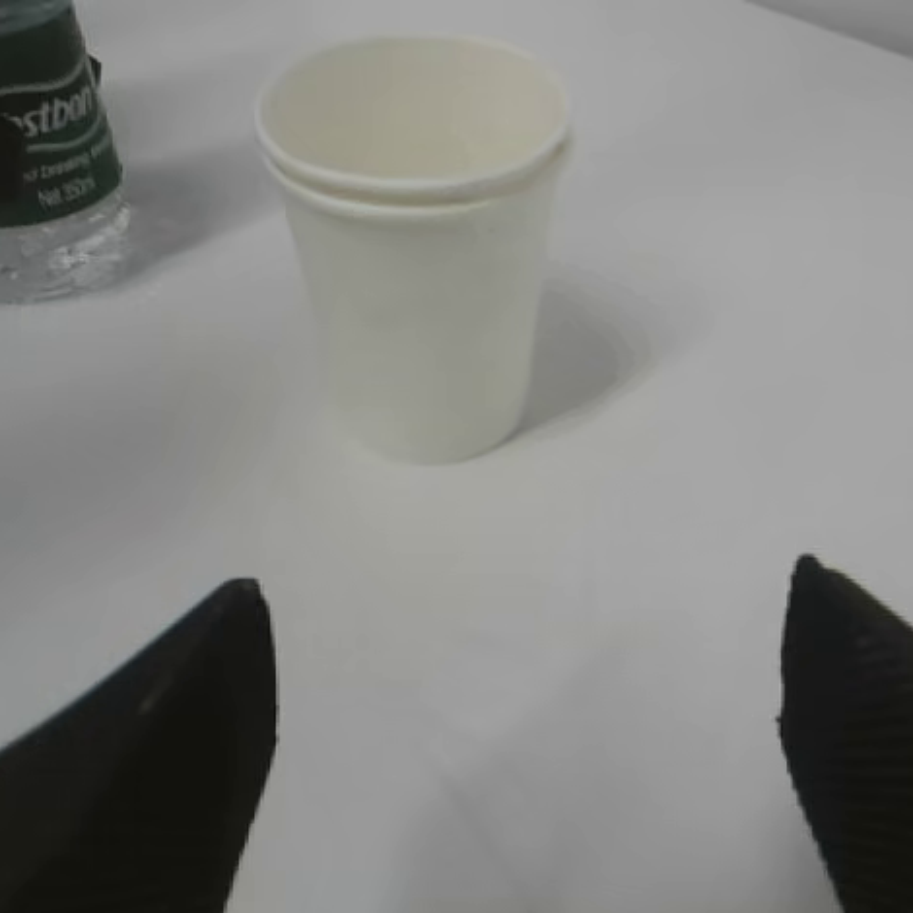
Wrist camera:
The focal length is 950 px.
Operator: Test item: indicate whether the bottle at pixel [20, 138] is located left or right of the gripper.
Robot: left
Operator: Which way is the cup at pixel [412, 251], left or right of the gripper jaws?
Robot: left
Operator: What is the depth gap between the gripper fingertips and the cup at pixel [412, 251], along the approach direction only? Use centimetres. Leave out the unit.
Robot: 9.8
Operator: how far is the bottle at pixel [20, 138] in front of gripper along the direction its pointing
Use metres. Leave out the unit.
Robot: 0.180
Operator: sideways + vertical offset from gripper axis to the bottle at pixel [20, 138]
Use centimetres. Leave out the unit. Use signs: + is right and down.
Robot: -13.7, -3.7
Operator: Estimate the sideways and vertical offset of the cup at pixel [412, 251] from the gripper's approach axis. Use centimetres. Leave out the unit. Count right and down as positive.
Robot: -2.3, -2.5
